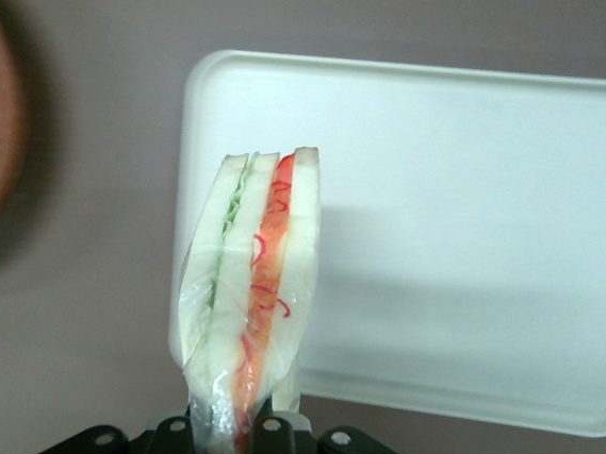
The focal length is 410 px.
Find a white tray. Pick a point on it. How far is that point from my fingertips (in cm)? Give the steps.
Where the fingertips would meet: pixel (237, 392), depth ≈ 16.3 cm
White tray: pixel (460, 307), depth ≈ 33.0 cm
Forward = object depth − fingertip depth = 33.0 − 16.3 = 16.7 cm
Right of the fingertips ≈ 16.6 cm
Down from the fingertips ≈ -1.5 cm
Straight-line distance = √(forward² + right² + down²) = √(16.7² + 16.6² + (-1.5)²) = 23.6 cm
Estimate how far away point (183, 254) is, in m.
0.349
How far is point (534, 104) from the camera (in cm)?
29.9
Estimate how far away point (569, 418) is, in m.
0.335
